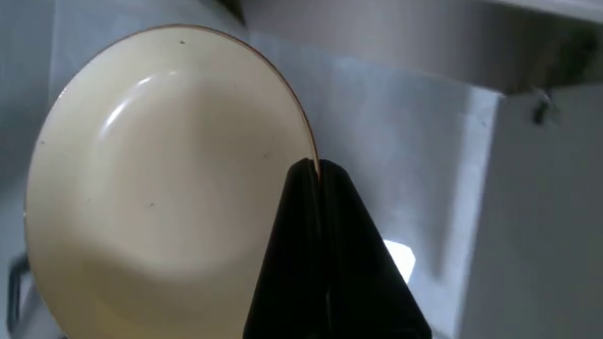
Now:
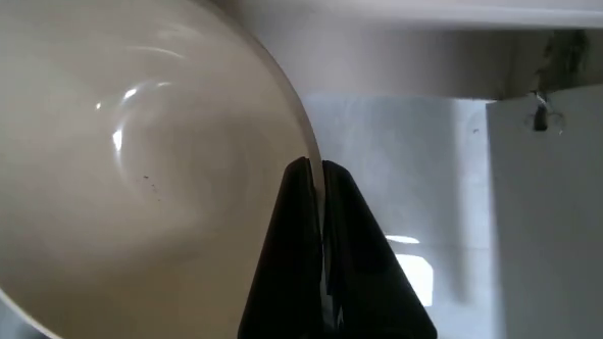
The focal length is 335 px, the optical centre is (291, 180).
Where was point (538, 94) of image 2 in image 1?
[543, 90]
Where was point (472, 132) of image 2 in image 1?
[480, 123]
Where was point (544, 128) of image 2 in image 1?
[540, 120]
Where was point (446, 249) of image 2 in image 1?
[432, 229]
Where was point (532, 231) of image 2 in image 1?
[511, 213]
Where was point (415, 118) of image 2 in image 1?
[430, 102]
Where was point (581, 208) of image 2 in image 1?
[554, 192]
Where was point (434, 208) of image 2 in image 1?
[429, 189]
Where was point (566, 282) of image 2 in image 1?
[528, 257]
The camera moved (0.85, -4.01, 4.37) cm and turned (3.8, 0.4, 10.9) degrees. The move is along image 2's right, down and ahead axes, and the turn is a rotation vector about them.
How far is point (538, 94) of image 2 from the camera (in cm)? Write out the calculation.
Same point in image 1: (543, 90)
Lens distortion: small
Corrected for the turn = (543, 90) rotated by (-3.8, -0.4, -10.9) degrees = (516, 69)
Parallax in y = 69 − 94 = -25 px
Pixels from centre = 69 − 180 = -111 px
Depth = (focal length × move down − pixels from centre × move ahead) / parallax = (335 × (-4.01) − (-111) × 4.37) / (-25) = (-1343.35 − (-485.07)) / (-25) = -858.28 / (-25) = 34.3 cm
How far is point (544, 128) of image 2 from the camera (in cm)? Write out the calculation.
Same point in image 1: (540, 120)
Lens distortion: small
Corrected for the turn = (540, 120) rotated by (-3.8, -0.4, -10.9) degrees = (520, 98)
Parallax in y = 98 − 128 = -30 px
Pixels from centre = 98 − 180 = -82 px
Depth = (focal length × move down − pixels from centre × move ahead) / parallax = (335 × (-4.01) − (-82) × 4.37) / (-30) = (-1343.35 − (-358.34)) / (-30) = -985.01 / (-30) = 32.8 cm
